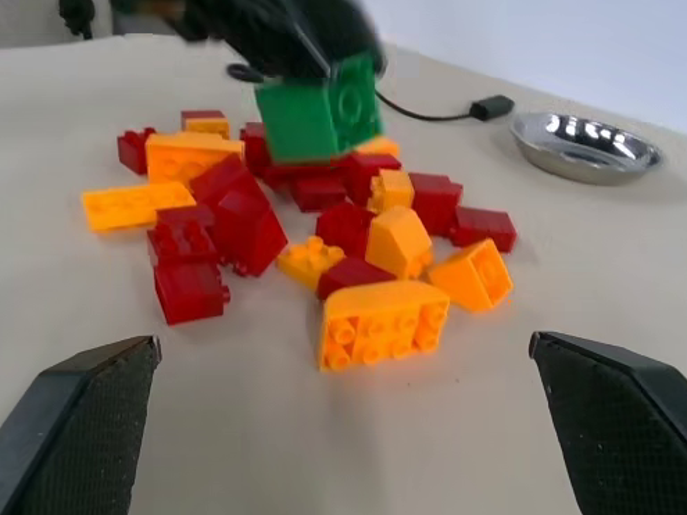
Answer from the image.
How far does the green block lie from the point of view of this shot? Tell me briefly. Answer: It's 0.205 meters away.
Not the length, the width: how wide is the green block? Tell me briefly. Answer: Maybe 0.031 meters.
